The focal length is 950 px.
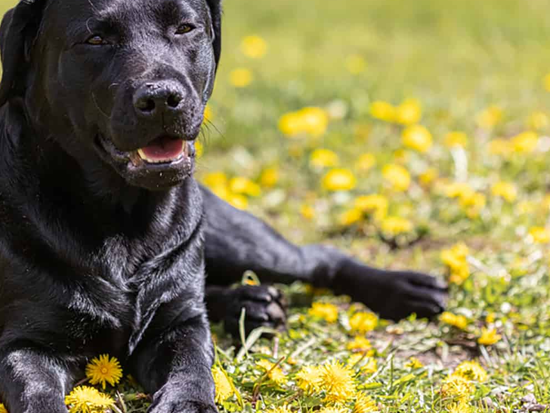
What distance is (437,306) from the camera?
3654mm

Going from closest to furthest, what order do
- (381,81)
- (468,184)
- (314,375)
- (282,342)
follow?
1. (314,375)
2. (282,342)
3. (468,184)
4. (381,81)

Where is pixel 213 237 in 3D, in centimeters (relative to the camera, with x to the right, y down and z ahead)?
(-24, 12, 374)

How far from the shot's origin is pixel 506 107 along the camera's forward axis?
6.36 metres

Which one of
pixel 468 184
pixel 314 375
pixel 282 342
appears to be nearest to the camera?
pixel 314 375

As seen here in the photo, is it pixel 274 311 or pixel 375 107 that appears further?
pixel 375 107

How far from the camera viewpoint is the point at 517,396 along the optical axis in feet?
9.52

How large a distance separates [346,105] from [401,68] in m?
1.10

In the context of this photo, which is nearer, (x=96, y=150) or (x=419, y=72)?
(x=96, y=150)

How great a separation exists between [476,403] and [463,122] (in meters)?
3.51

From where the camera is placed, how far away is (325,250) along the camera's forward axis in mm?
4028

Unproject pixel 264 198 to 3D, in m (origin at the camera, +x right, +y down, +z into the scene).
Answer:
(-0.06, -0.04, 5.19)

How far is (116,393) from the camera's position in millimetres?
2888

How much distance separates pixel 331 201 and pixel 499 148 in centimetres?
103

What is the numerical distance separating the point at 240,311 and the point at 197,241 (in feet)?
1.34

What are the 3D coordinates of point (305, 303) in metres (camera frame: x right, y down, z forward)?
(0.13, 0.39, 3.90)

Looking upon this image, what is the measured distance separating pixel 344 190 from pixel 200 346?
237 centimetres

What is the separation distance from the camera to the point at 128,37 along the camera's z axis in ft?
9.08

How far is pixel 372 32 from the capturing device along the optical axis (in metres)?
8.19

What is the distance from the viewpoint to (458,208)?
4.83 m

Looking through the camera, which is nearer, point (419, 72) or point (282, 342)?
point (282, 342)

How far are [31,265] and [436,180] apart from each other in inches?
116

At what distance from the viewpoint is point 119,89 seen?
8.64 feet
